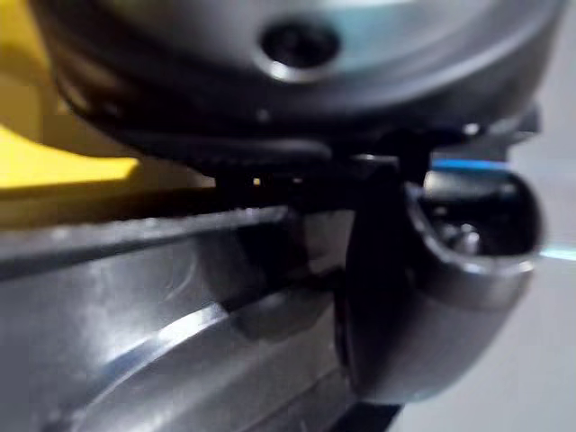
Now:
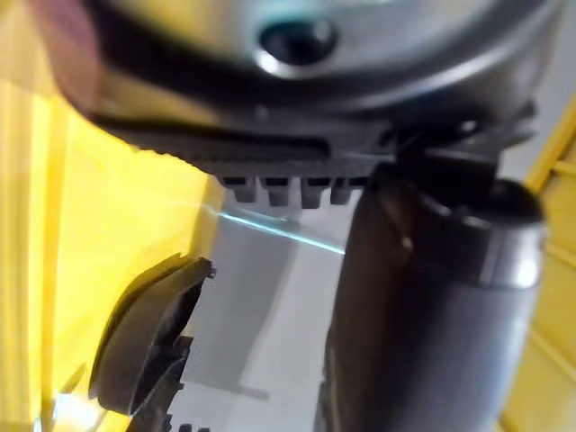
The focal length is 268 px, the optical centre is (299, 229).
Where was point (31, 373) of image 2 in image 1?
out of view
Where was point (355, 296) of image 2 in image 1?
on the gripper
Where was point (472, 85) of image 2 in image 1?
on the gripper
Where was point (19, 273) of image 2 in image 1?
out of view
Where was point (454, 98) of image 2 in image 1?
on the gripper
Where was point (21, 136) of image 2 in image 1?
out of view
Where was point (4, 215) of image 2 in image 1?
out of view
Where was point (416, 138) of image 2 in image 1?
on the gripper
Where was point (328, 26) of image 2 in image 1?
moved
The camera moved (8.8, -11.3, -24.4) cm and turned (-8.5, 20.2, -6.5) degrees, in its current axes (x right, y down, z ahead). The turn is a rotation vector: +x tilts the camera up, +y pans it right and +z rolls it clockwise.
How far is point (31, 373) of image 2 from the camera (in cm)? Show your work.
In image 1: out of view, so can't triangulate
Depth by eye ≈ 17.9 cm
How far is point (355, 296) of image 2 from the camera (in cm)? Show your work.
In image 1: it moves with the camera, so can't triangulate
Depth by eye ≈ 6.7 cm
